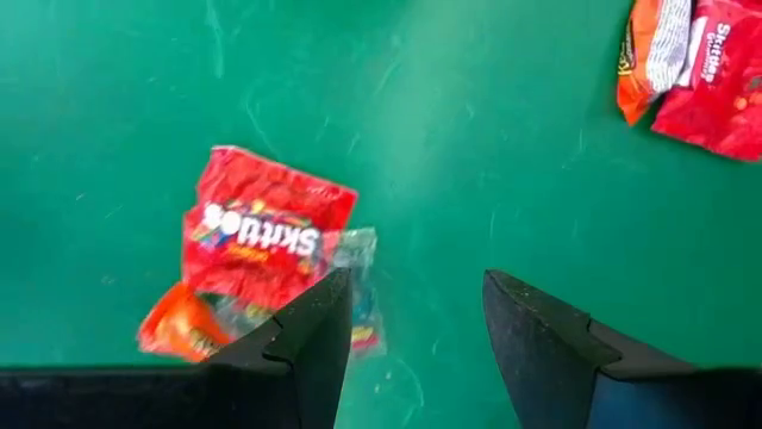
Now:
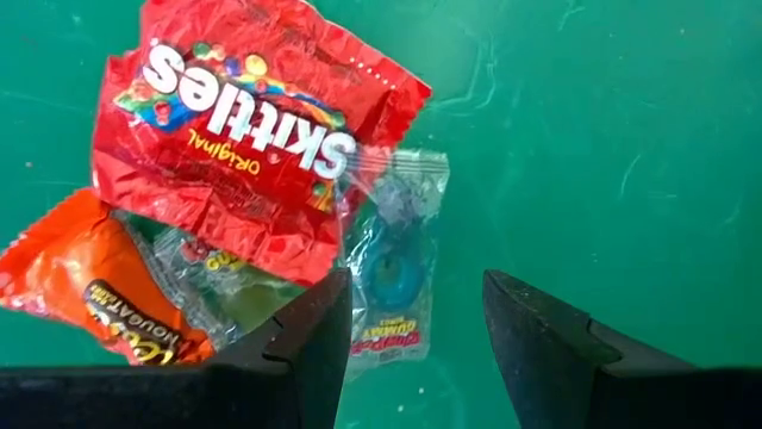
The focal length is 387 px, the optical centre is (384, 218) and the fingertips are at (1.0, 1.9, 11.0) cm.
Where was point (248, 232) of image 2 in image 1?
[266, 291]
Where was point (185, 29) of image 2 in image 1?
[221, 193]
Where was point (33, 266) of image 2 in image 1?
[159, 326]
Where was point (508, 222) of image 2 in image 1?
[420, 261]
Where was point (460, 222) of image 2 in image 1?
[389, 266]
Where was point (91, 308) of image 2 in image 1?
[190, 343]
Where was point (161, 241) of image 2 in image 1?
[219, 304]
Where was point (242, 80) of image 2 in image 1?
[251, 213]
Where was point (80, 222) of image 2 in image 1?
[179, 299]
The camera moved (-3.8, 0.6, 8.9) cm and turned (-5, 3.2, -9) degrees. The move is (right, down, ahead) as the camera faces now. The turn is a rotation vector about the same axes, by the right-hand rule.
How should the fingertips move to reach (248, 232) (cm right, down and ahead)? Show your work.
Same point in image 1: (266, 291)
Lens distortion: small, but the point shifts too little to triangulate reliably
Estimated depth ~ 11.2 cm
Right of the camera = (x - centre x) * depth / focal length = (248 - 384) * 11.2 / 387 = -3.9 cm
Down from the camera = (y - centre y) * depth / focal length = (232 - 218) * 11.2 / 387 = 0.4 cm
From the fingertips = (right, down, depth) - fingertips = (-3.9, 0.4, 11.2) - (1.0, 1.9, 11.0) = (-4.9, -1.5, 0.2) cm
Would the fingertips close on that exact spot? maybe
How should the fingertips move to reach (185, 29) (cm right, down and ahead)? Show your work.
Same point in image 1: (221, 193)
Lens distortion: small
Without the rotation = (221, 193) rotated by (5, -3.2, 9) degrees = (202, 130)
Parallax in y = 130 - 29 = 101 px
Pixels from centre = 130 - 218 = -88 px
Depth = (focal length * move down - pixels from centre * move ahead) / parallax = (387 * 0.6 - (-88) * 8.9) / 101 = (232.2 - (-783.2)) / 101 = 1015.4 / 101 = 10.1 cm
Right of the camera = (x - centre x) * depth / focal length = (185 - 384) * 10.1 / 387 = -5.2 cm
Down from the camera = (y - centre y) * depth / focal length = (29 - 218) * 10.1 / 387 = -4.9 cm
From the fingertips = (right, down, depth) - fingertips = (-5.2, -4.9, 10.1) - (1.0, 1.9, 11.0) = (-6.2, -6.8, -0.9) cm
Would the fingertips close on that exact spot? no
